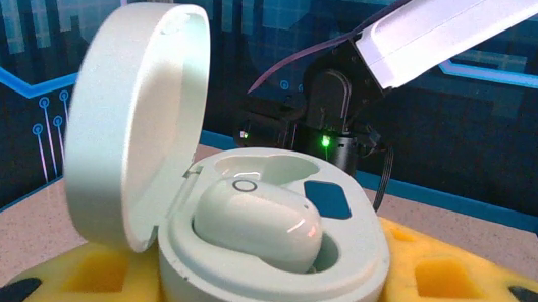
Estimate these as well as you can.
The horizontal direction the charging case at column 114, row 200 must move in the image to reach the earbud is right.
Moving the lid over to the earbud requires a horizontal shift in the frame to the right.
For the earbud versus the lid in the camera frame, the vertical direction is down.
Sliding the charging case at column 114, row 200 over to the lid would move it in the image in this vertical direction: up.
